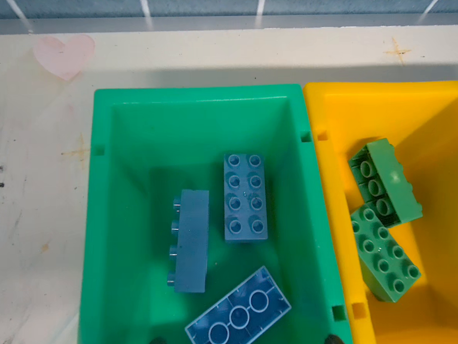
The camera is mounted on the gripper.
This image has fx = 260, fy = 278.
> Do you think the blue brick at 187,253 is narrow enough for the gripper fingers if they open to 1.9 inches?
1: Yes 2: No
1
> Does the green container at 164,134 need to move down or up in the image so that it reaches the blue lego at 243,314?
1: down 2: up
1
> left or right: which way does the blue lego at 243,314 go to reach the green container at 164,134?
1: left 2: right
1
> Determine whether the blue brick at 187,253 is down or up from the green container at 164,134 in the image.
1: down 2: up
1
